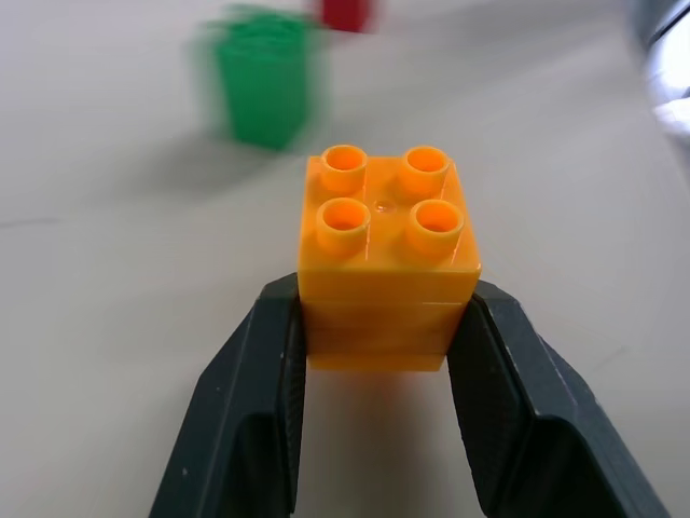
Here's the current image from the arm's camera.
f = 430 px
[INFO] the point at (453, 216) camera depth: 8 cm
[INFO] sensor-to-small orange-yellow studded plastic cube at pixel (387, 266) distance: 7 cm
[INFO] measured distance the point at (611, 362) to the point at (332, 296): 7 cm
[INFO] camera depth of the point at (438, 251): 7 cm
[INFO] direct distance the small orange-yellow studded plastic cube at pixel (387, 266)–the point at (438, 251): 1 cm
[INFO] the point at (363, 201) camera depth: 9 cm
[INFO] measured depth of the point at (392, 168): 9 cm
